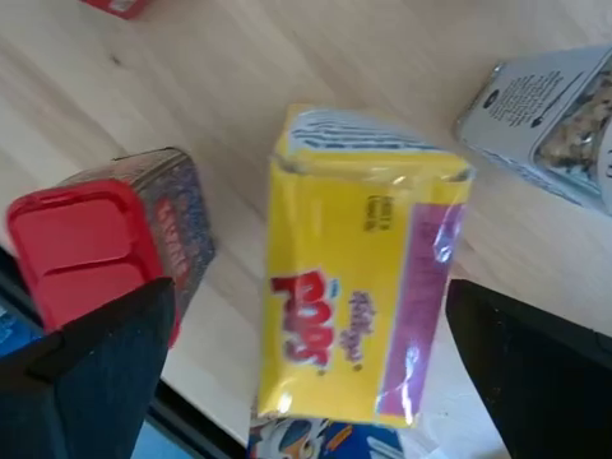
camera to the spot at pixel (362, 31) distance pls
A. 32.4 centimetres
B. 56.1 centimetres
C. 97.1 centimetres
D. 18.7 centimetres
D
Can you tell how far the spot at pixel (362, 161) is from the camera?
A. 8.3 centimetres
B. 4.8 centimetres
A
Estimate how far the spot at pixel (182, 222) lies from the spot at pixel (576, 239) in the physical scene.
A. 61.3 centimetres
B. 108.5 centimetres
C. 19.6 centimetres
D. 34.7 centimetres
C
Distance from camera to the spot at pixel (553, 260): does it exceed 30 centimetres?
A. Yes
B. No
B
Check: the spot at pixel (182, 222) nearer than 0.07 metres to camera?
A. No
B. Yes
A
